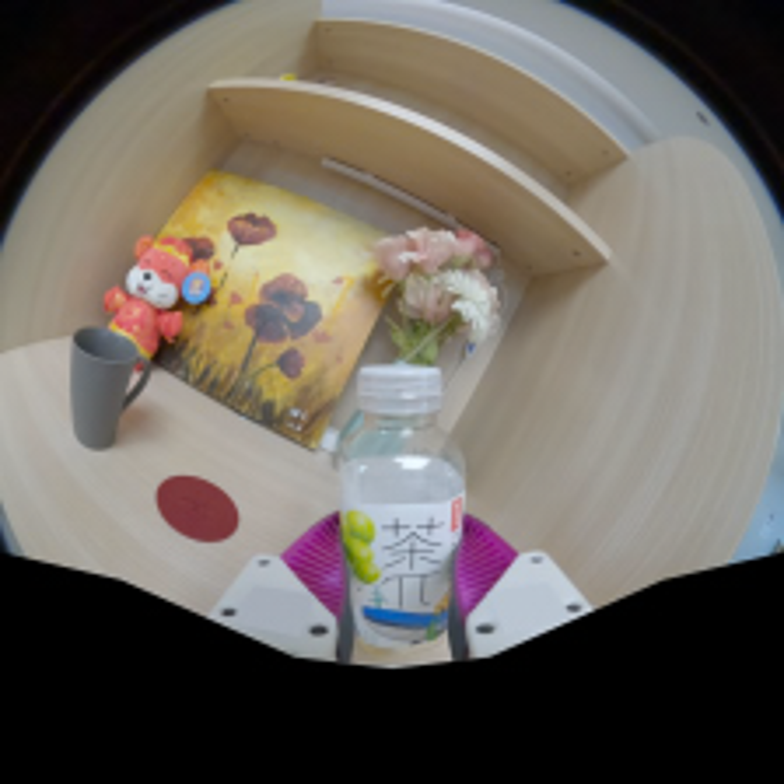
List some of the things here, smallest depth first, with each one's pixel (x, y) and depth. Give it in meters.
- dark red round coaster: [197, 509]; 0.231 m
- red plush toy: [145, 313]; 0.345 m
- pink and white flower bouquet: [439, 281]; 0.410 m
- yellow poppy flower painting: [295, 299]; 0.477 m

